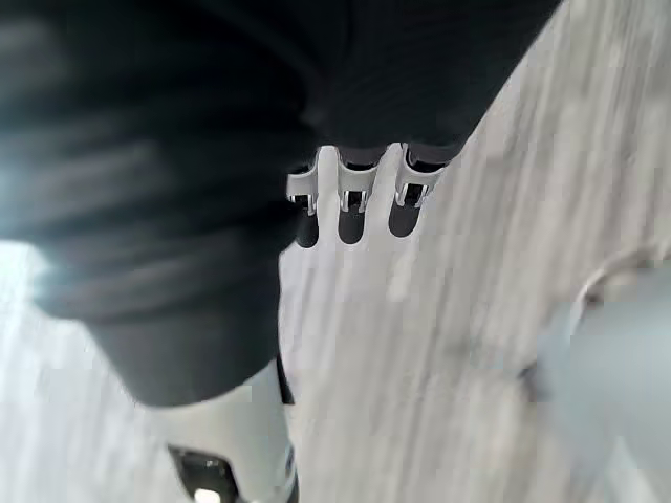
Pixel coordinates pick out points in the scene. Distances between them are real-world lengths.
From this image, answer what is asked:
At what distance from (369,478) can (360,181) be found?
0.61 m

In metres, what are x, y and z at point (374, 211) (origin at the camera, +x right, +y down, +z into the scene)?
(0.093, -0.104, 0.624)

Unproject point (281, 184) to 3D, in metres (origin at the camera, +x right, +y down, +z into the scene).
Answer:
(-0.009, -0.016, 0.063)

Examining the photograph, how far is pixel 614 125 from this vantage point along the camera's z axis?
470 mm

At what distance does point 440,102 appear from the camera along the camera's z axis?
0.282ft

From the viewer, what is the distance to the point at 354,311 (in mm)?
623

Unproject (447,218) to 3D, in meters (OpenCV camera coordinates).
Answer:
(0.211, -0.080, 0.563)

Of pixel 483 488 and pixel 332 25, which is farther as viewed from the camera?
pixel 483 488

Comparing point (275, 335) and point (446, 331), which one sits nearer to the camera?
point (275, 335)

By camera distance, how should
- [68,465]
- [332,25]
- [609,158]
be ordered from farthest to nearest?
[68,465], [609,158], [332,25]

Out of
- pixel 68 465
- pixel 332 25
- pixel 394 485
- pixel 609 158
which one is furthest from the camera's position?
pixel 68 465

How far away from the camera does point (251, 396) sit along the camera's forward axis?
67mm

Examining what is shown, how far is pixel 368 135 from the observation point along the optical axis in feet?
0.32

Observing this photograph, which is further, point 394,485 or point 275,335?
point 394,485

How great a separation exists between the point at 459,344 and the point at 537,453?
181 millimetres

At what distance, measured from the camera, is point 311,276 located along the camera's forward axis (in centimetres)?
67.4

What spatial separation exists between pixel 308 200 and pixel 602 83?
0.60m

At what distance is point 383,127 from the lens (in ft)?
0.30

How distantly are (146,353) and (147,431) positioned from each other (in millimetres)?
1017

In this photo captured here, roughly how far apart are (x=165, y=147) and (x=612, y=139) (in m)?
0.64

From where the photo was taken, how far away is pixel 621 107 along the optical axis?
1.538 feet

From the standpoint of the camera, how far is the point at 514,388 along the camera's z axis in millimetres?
489

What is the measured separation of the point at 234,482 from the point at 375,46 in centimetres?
9.7
